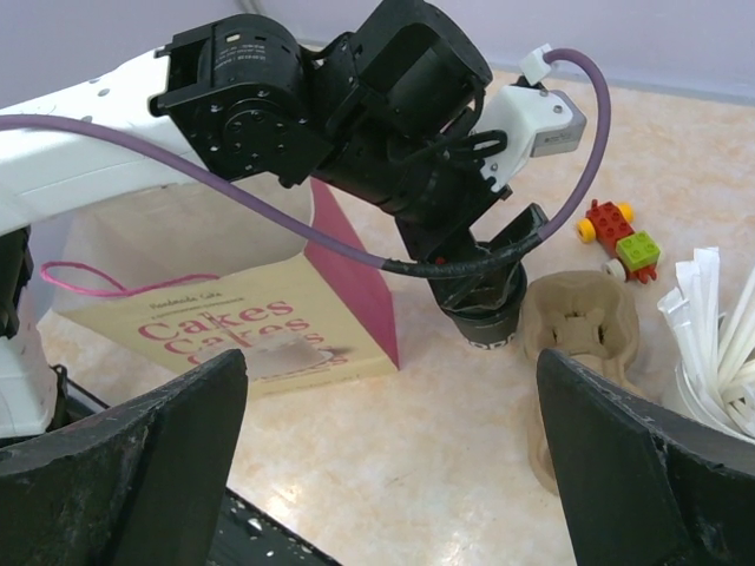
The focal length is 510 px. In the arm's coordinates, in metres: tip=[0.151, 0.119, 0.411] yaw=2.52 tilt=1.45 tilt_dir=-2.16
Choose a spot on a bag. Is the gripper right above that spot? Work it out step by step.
Bag: pixel (267, 295)
Spot straight below the gripper: (500, 533)
Gap right in the picture ~ -0.145 m
Gap up in the picture ~ 0.144 m
Picture right, in the arm's axes = (cos(yaw), sin(yaw)) = (cos(2.52), sin(2.52)) = (-0.813, 0.582)
Picture up, in the arm's axes = (-sin(yaw), cos(yaw)) = (-0.582, -0.813)
Move = gap right * picture right + gap up * picture up = -0.145 * (-0.813, 0.582) + 0.144 * (-0.582, -0.813) = (0.034, -0.201) m
New position = tip + move = (0.151, 0.119) + (0.034, -0.201) = (0.185, -0.082) m
Length of the move = sqrt(0.034**2 + (-0.201)**2) = 0.204 m
Lined up (within 0.02 m)? 0.204 >= 0.02, so no
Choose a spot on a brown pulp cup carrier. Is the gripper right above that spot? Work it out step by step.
Brown pulp cup carrier: pixel (579, 311)
Spot straight below the gripper: (500, 533)
Gap right in the picture ~ 0.106 m
Gap up in the picture ~ 0.203 m
Picture right, in the arm's axes = (cos(yaw), sin(yaw)) = (cos(2.52), sin(2.52)) = (-0.813, 0.582)
Picture up, in the arm's axes = (-sin(yaw), cos(yaw)) = (-0.582, -0.813)
Move = gap right * picture right + gap up * picture up = 0.106 * (-0.813, 0.582) + 0.203 * (-0.582, -0.813) = (-0.204, -0.103) m
New position = tip + move = (0.151, 0.119) + (-0.204, -0.103) = (-0.053, 0.016) m
Length of the move = sqrt((-0.204)**2 + (-0.103)**2) = 0.229 m
Lined up (within 0.02 m)? 0.229 >= 0.02, so no
